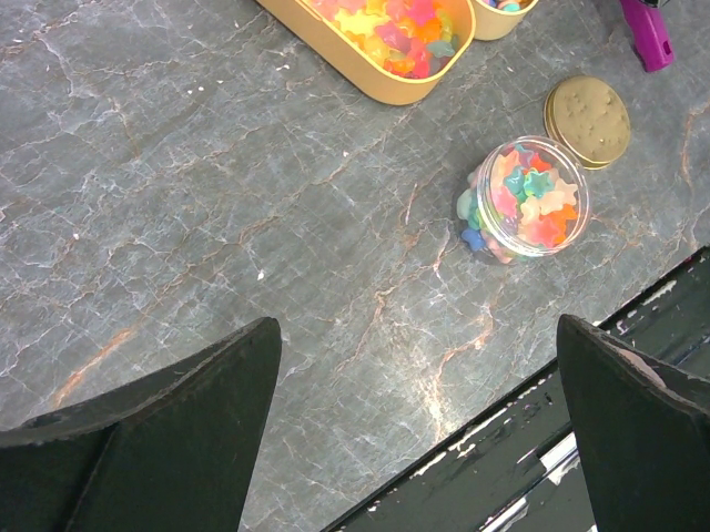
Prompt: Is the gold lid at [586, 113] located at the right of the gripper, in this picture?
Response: yes

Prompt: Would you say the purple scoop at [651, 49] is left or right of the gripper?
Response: right

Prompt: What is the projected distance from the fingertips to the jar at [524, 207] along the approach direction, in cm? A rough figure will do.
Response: 16 centimeters

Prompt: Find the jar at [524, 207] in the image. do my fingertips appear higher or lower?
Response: lower

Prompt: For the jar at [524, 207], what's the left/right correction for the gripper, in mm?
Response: right 72 millimeters

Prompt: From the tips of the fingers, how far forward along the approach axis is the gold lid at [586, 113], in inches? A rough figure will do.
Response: 11 inches

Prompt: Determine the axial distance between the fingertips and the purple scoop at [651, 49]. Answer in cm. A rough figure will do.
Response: 36 centimeters

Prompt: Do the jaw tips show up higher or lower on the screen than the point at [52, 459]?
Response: higher

